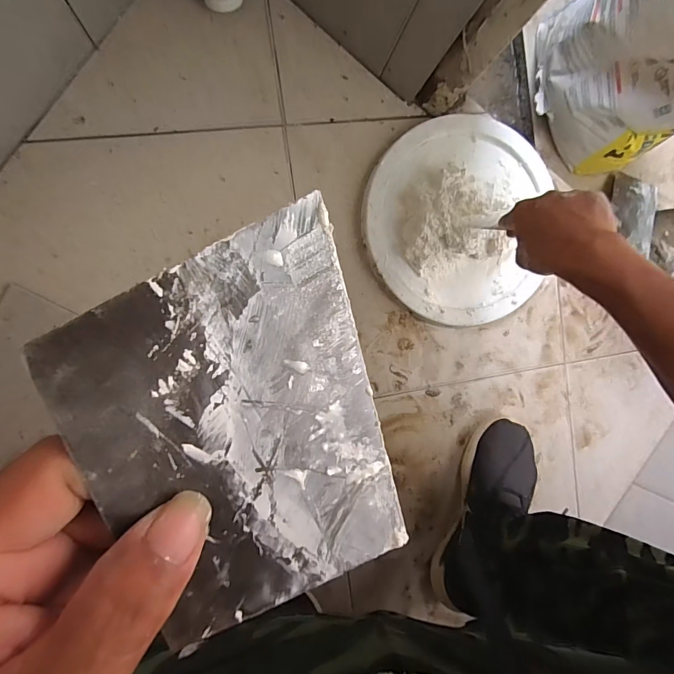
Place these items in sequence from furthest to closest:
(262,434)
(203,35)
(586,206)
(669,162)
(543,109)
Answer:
(669,162) → (543,109) → (203,35) → (586,206) → (262,434)

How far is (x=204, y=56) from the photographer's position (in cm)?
53.3

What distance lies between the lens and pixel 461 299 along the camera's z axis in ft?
2.023

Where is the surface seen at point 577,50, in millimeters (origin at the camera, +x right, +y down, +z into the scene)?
(340, -406, 569)

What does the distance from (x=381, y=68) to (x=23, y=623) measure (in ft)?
2.176

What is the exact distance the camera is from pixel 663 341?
30.4 centimetres

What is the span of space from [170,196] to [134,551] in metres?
0.531

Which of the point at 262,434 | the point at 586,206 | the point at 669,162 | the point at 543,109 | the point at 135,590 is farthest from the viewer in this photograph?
the point at 669,162

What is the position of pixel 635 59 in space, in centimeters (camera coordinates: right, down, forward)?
(38.3, -35.6, 51.7)

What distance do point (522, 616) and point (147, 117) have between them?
2.502ft

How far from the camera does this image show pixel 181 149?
1.779 feet

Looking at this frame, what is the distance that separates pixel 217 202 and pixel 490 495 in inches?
22.24

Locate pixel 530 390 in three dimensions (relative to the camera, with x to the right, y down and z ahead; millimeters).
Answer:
(317, 87, 665)

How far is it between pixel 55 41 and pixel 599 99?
0.695 m

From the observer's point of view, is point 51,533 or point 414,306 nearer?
point 51,533

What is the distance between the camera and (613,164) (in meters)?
0.652

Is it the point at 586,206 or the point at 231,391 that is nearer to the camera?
the point at 231,391

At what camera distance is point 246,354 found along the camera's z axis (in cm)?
13.1

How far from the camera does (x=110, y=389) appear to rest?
0.375ft

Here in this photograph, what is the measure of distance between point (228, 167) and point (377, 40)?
0.258m

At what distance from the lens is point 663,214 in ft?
2.514

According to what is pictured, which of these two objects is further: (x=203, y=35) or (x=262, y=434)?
(x=203, y=35)

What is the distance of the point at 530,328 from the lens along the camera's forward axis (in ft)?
2.165
